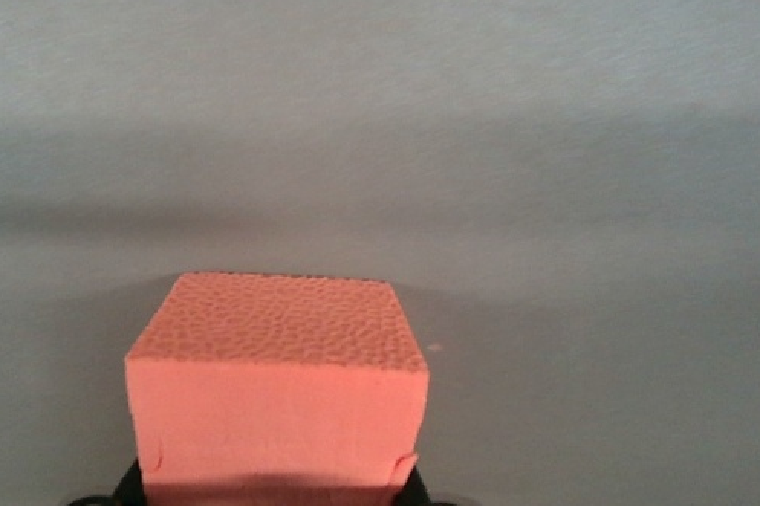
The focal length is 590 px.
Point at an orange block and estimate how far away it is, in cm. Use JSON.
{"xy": [279, 385], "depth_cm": 11.1}
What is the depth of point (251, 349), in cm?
11.6
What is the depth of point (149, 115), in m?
0.157
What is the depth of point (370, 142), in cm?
15.9
